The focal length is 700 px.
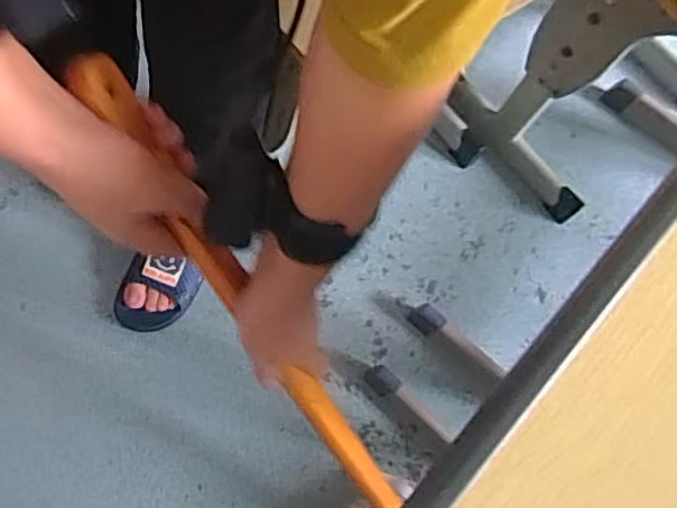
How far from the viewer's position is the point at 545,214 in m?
1.107

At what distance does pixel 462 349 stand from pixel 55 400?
1.824ft

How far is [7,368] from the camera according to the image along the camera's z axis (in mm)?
883

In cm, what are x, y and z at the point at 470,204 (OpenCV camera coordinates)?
(18.8, -7.2, 110.5)

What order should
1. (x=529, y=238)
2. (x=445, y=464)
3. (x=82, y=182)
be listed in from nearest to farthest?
(x=445, y=464) < (x=82, y=182) < (x=529, y=238)

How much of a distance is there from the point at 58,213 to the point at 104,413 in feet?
0.965

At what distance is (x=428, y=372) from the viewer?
0.977 metres

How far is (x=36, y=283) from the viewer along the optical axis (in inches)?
36.38

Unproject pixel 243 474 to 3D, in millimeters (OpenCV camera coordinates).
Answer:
(-125, 290, 900)

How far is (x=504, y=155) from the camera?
1.120m

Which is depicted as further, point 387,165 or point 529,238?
point 529,238

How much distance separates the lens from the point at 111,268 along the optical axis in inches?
37.30

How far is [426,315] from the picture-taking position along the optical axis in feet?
3.302

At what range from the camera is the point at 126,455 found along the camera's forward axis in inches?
34.56

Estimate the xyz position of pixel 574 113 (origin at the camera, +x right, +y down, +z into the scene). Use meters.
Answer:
(0.351, -0.213, 1.173)

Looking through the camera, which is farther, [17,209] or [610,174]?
[610,174]

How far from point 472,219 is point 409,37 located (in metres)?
0.822

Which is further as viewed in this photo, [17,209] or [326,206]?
[17,209]

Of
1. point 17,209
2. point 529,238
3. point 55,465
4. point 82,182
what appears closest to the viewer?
point 82,182

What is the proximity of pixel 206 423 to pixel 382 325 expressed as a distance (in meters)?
0.280

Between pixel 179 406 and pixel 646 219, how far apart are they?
0.738 m

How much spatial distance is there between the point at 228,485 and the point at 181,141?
0.591 meters

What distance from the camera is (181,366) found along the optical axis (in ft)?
3.040
